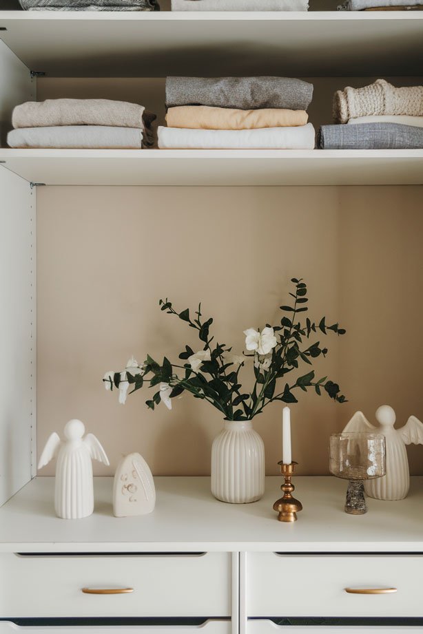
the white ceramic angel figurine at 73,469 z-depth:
185.8 centimetres
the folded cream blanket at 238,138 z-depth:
183.0 centimetres
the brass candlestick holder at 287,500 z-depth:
182.8 centimetres
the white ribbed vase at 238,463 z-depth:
191.2 centimetres
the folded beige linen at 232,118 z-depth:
183.6 centimetres
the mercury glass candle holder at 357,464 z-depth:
188.0 centimetres
